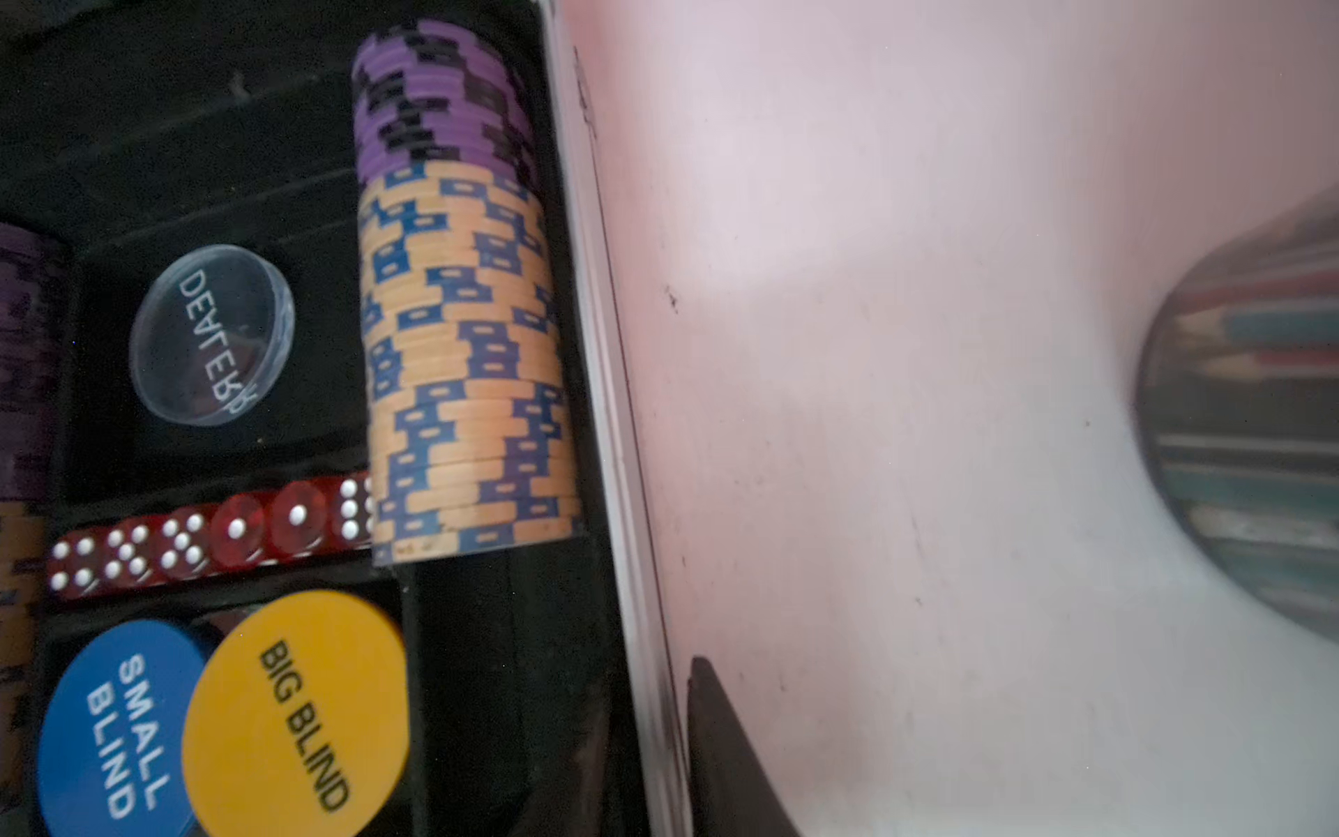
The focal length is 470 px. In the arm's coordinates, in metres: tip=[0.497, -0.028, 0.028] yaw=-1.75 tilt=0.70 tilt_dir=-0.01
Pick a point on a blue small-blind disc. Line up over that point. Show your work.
Blue small-blind disc: at (123, 725)
Where the gripper would land: (652, 685)
Offset right in the picture ~ -0.125 m
Offset up in the picture ~ -0.013 m
Picture right, in the arm's axes = (cos(yaw), sin(yaw)) = (cos(-1.75), sin(-1.75)) = (-0.178, -0.984)
Picture up, in the arm's axes = (-sin(yaw), cos(yaw)) = (0.984, -0.178)
Move = offset right * picture right + offset up * picture up = -0.125 * (-0.178, -0.984) + (-0.013) * (0.984, -0.178) = (0.009, 0.125) m
Target = tip + move = (0.497, -0.028) + (0.009, 0.125) = (0.506, 0.097) m
Length of the move = sqrt(0.009**2 + 0.125**2) = 0.125 m
Lined up before the move (within 0.02 m)? 0.125 >= 0.02, so no
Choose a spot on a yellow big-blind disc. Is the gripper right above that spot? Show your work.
Yellow big-blind disc: at (298, 718)
Where the gripper would land: (652, 685)
Offset right in the picture ~ -0.076 m
Offset up in the picture ~ -0.009 m
Picture right, in the arm's axes = (cos(yaw), sin(yaw)) = (cos(-1.75), sin(-1.75)) = (-0.178, -0.984)
Picture up, in the arm's axes = (-sin(yaw), cos(yaw)) = (0.984, -0.178)
Move = offset right * picture right + offset up * picture up = -0.076 * (-0.178, -0.984) + (-0.009) * (0.984, -0.178) = (0.005, 0.076) m
Target = tip + move = (0.497, -0.028) + (0.005, 0.076) = (0.502, 0.048) m
Length of the move = sqrt(0.005**2 + 0.076**2) = 0.076 m
Lined up (within 0.02 m)? 0.076 >= 0.02, so no
